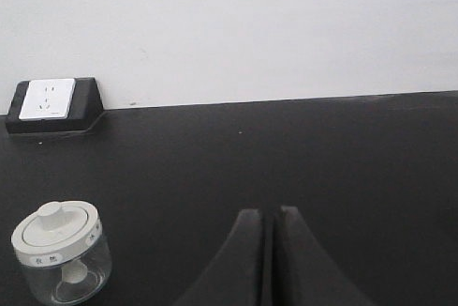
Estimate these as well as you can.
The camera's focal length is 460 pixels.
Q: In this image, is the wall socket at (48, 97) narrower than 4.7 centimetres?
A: no
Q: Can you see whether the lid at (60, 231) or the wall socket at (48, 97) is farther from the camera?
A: the wall socket
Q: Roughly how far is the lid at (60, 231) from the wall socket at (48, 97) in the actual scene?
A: 48.3 centimetres
